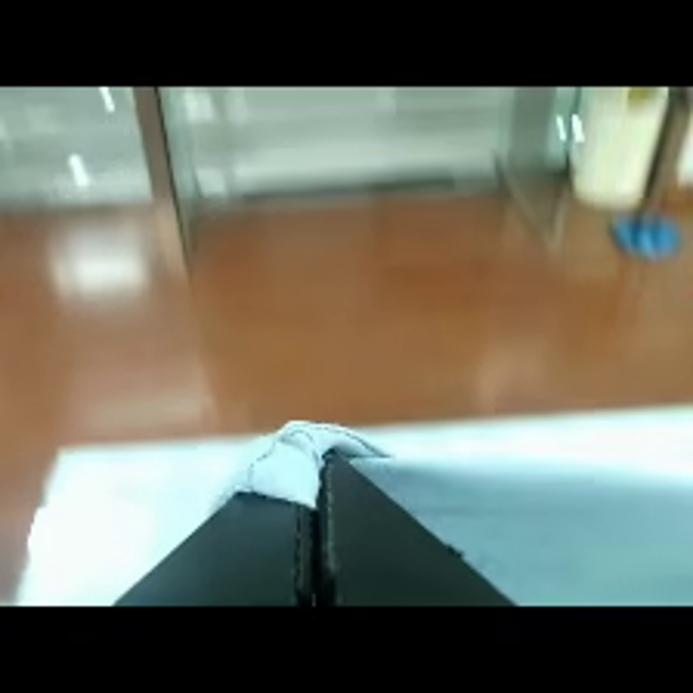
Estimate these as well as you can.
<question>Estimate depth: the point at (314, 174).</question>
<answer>about 56.7 in</answer>
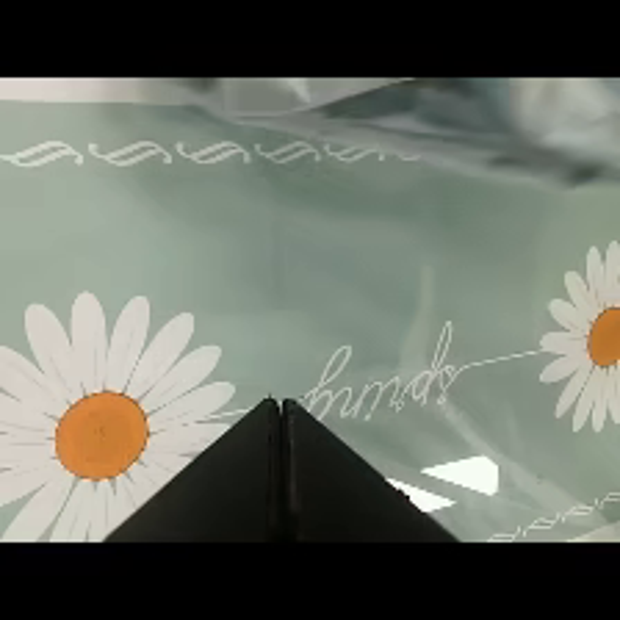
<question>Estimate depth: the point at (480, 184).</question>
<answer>about 13.6 in</answer>
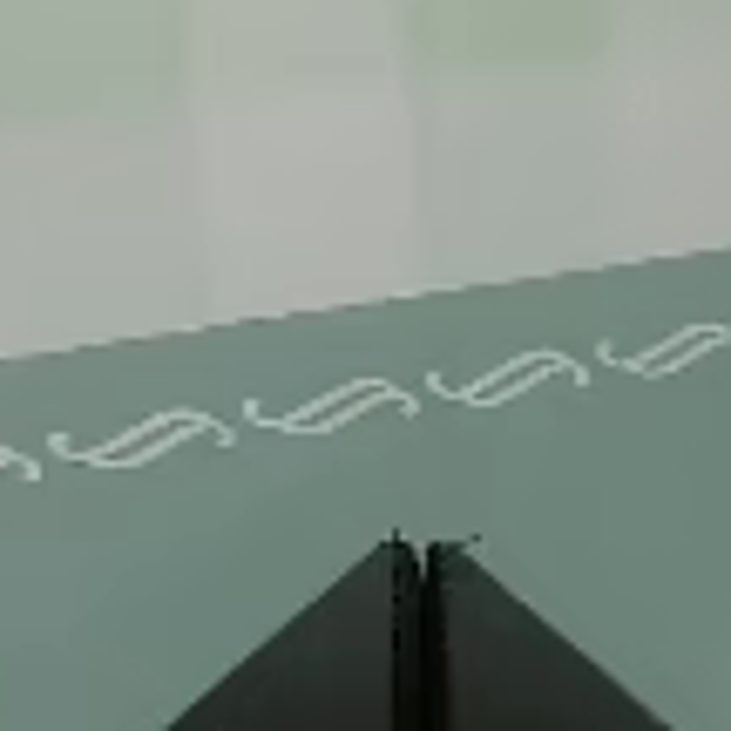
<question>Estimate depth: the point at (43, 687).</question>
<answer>about 11.6 in</answer>
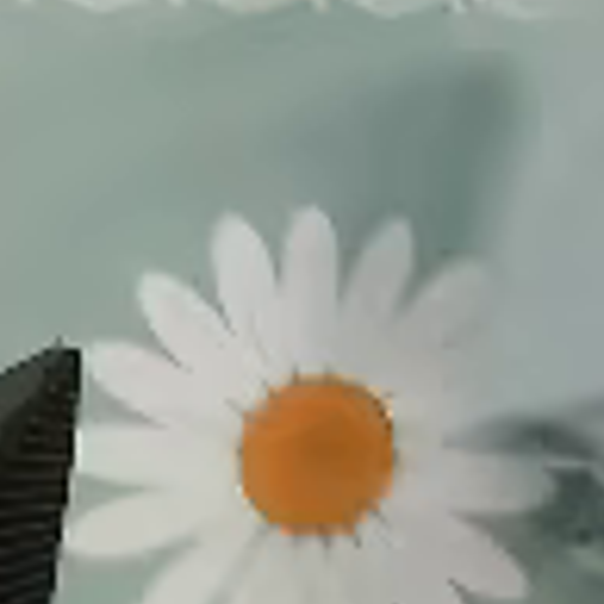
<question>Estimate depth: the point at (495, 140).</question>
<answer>about 14.2 in</answer>
